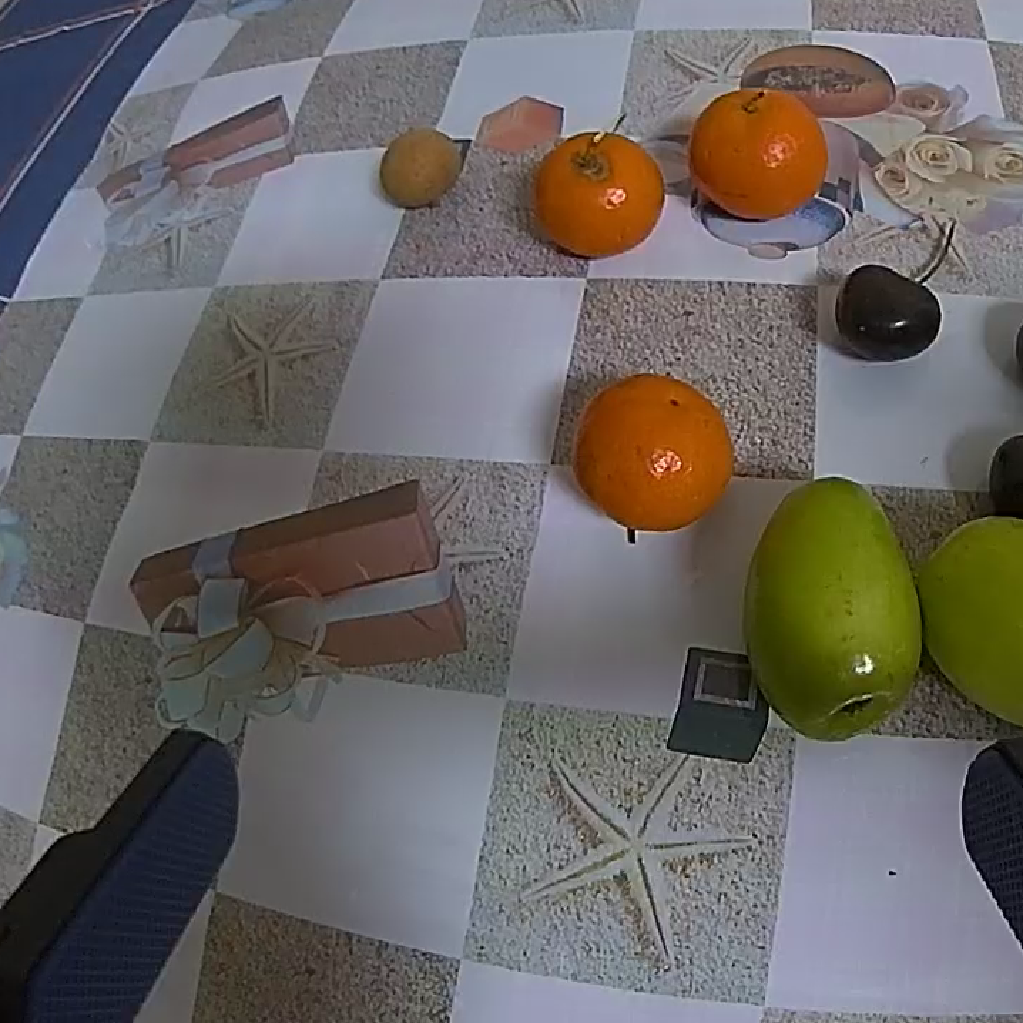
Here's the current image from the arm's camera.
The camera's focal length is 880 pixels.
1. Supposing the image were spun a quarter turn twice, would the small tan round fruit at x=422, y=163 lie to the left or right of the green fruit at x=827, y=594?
right
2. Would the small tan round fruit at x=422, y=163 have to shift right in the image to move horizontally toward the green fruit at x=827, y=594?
yes
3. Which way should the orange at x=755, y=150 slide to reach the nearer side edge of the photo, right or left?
right
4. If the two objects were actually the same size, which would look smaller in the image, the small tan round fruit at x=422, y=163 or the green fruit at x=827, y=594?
the small tan round fruit
